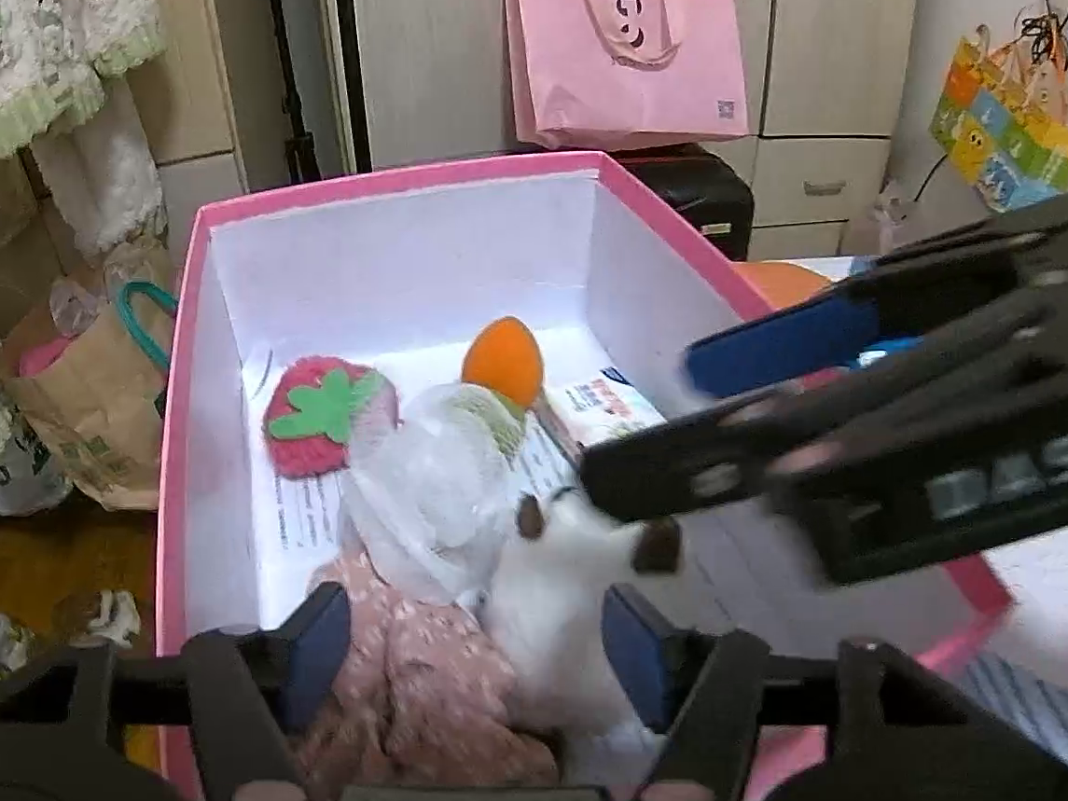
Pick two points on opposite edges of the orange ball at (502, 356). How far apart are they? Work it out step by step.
True span ≈ 3.8 cm
Endpoints: (473, 342), (544, 376)
Span in pixels = √((544 - 473)² + (376 - 342)²) = 79 px
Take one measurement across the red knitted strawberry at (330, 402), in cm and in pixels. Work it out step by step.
True span ≈ 5.4 cm
Endpoints: (330, 357), (330, 470)
Span in pixels = 470 - 357 = 113 px
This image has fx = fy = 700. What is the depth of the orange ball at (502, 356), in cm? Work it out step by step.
Distance = focal length × true span / span in pixels = 700 × 3.8 / 79 = 33.7 cm
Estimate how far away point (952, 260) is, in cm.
13.5
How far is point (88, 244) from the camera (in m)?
0.935
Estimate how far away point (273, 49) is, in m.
1.060
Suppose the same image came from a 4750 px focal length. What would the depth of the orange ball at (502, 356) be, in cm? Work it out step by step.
Distance = focal length × true span / span in pixels = 4750 × 3.8 / 79 = 228.5 cm
